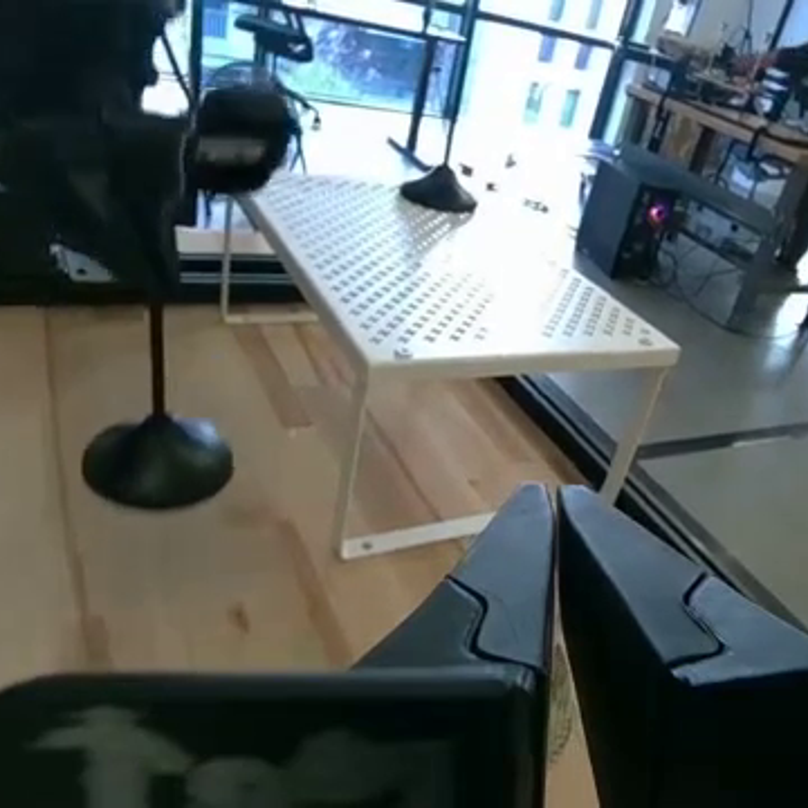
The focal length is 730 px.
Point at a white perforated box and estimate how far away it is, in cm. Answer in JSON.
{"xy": [436, 283], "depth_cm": 47.2}
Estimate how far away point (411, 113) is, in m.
4.420
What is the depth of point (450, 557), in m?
0.457
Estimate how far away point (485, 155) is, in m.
4.568
